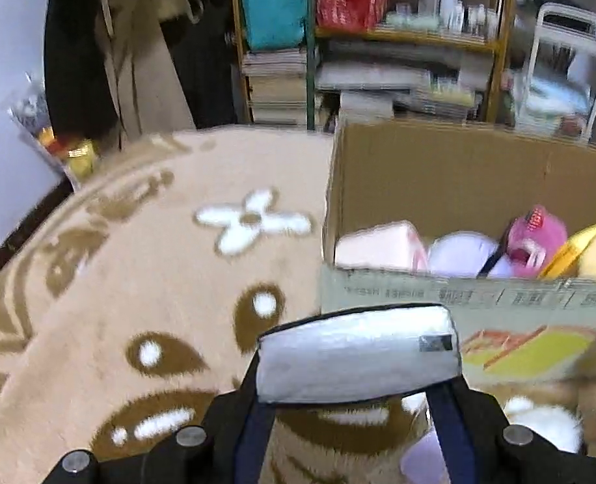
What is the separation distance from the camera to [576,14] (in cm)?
57.1

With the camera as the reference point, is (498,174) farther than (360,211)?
No

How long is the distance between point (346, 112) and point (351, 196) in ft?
2.677

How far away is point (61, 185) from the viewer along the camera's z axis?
1.134 m

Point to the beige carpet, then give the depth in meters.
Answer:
(34, 350), 0.268 meters

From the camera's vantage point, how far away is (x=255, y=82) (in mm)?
1019

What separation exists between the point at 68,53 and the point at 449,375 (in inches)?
41.96

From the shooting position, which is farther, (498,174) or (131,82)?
(131,82)

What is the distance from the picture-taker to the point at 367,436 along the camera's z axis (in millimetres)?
223

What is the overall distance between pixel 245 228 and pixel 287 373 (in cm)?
28.1

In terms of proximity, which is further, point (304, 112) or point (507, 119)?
point (304, 112)

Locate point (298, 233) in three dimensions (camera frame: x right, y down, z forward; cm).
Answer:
(0.0, -0.8, 35.1)

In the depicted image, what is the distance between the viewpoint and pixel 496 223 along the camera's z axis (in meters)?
0.308

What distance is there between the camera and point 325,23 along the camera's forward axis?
2.934ft

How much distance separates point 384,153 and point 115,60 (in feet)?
3.033

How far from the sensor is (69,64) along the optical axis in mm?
816

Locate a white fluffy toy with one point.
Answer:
[546,426]

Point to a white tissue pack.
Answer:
(356,360)

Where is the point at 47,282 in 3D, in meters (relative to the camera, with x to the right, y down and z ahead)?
(-0.258, 0.038, 0.352)

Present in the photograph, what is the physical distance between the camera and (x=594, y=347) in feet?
0.627

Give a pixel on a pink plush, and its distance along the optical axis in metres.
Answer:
(378,244), 0.243 metres

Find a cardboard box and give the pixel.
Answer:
(490,183)
